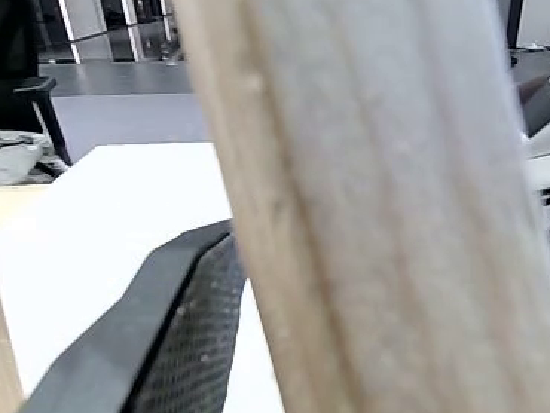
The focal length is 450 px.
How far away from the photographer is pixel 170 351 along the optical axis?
0.206 ft

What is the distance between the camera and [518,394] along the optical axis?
44mm

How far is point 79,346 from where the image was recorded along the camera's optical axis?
6.4 centimetres

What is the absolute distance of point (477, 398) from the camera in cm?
4.4

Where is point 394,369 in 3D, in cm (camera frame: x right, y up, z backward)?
(1.3, -1.8, -4.8)

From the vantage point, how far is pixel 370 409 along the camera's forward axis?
0.052 m

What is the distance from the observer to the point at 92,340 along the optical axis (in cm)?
6.4

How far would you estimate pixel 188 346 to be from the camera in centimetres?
6.7

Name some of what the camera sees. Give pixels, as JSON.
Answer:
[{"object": "leg", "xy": [373, 222]}]

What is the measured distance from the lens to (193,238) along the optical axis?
80 millimetres

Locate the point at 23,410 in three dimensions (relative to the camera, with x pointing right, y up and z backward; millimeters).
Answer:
(-30, -24, -58)
